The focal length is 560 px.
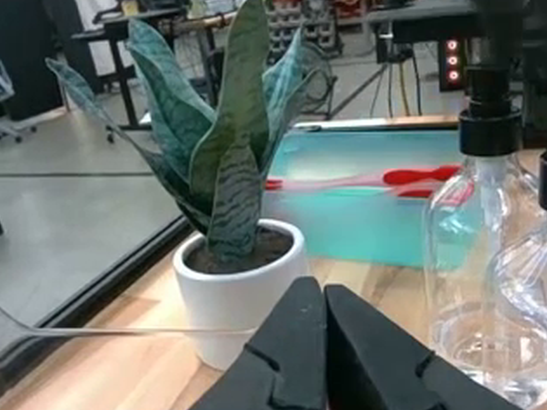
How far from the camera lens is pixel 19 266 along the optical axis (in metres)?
2.645

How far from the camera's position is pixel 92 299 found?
1.865ft

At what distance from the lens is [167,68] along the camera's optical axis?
0.391m

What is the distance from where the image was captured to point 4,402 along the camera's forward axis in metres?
0.449

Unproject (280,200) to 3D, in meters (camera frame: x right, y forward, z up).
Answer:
(0.006, 0.525, 0.004)

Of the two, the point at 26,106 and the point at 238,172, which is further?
the point at 26,106

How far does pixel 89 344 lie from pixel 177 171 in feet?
0.702

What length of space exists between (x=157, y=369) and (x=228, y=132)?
0.674ft

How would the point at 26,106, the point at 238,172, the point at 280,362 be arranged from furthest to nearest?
the point at 26,106 > the point at 238,172 > the point at 280,362

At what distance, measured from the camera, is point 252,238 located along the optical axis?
1.353 ft

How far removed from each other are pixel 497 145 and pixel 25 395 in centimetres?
40.5

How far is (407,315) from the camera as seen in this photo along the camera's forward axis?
1.396 ft

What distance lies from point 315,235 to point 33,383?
27.4cm

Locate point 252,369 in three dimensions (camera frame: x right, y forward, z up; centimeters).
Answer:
(-0.3, 7.0, -2.1)

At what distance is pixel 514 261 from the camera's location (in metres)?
0.247

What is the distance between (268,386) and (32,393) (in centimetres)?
45.2

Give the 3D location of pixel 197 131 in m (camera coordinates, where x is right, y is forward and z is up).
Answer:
(-0.053, 0.388, 0.051)

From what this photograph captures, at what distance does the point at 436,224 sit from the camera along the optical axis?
0.918ft

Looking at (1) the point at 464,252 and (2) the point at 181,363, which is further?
(2) the point at 181,363

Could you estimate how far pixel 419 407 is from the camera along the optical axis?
0.061 metres

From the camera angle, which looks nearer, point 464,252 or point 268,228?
point 464,252

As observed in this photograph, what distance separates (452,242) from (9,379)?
388mm

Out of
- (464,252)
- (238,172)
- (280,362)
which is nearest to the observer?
(280,362)
